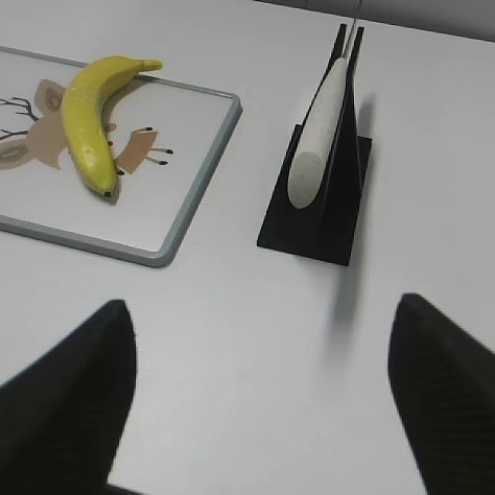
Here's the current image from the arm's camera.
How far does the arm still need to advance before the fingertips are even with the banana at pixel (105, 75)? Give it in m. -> Looks like 0.417 m.
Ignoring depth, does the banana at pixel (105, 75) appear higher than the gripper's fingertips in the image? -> Yes.
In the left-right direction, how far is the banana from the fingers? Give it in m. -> Roughly 0.146 m left for the banana.
